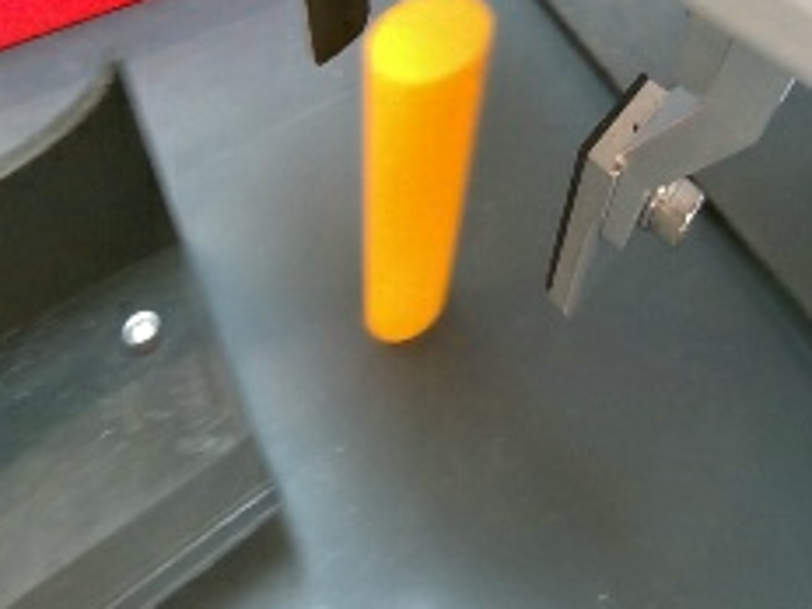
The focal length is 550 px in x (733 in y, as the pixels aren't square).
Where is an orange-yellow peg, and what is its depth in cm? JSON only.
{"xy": [428, 54], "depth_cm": 13.3}
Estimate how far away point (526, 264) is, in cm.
23.1
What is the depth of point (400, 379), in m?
0.204
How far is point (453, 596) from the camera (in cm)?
17.3
